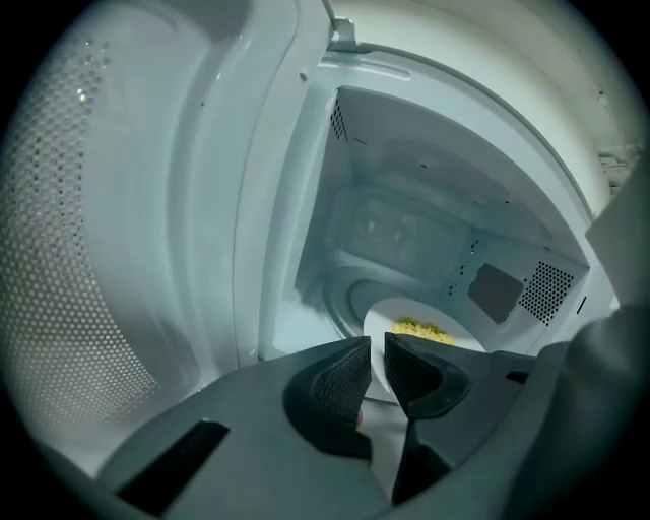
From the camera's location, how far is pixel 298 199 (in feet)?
0.26

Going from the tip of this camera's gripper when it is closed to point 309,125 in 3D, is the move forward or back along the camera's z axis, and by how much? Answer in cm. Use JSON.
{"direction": "back", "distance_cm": 5.0}

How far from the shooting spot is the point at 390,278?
1.163 ft

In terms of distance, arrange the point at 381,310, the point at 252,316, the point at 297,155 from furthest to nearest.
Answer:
the point at 381,310 > the point at 252,316 > the point at 297,155

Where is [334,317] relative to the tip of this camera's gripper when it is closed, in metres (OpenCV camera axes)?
(-0.001, 0.018, 0.067)

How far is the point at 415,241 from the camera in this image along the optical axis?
0.33m

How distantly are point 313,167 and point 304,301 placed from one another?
15.2 cm

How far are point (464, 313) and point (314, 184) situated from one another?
347 millimetres

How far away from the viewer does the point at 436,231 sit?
307mm

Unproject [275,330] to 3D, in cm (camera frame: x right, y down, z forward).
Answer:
(-4.5, 6.1, 11.8)

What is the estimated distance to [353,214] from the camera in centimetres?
33.6

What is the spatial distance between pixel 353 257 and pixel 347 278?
0.10 meters

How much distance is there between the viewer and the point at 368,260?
1.207ft

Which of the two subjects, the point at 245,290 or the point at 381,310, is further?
the point at 381,310

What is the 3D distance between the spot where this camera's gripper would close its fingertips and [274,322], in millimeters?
51

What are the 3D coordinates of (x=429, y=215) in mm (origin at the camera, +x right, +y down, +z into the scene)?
(221, -93, 299)

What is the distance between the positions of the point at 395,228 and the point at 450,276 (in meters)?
0.19

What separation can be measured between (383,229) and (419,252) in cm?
10.6

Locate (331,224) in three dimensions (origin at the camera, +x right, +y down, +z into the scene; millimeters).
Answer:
(5, -67, 308)

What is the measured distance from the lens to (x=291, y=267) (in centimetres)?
10.4

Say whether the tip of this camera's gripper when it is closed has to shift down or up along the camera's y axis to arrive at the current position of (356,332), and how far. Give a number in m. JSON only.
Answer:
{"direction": "down", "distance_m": 0.031}

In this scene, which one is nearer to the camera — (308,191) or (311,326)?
(308,191)

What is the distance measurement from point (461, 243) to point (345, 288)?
30.0cm

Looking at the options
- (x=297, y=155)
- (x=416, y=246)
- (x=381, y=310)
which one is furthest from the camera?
(x=416, y=246)

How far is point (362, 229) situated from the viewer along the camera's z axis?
0.34 m

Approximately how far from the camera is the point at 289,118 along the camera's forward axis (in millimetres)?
49

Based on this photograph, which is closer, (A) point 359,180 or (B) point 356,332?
(B) point 356,332
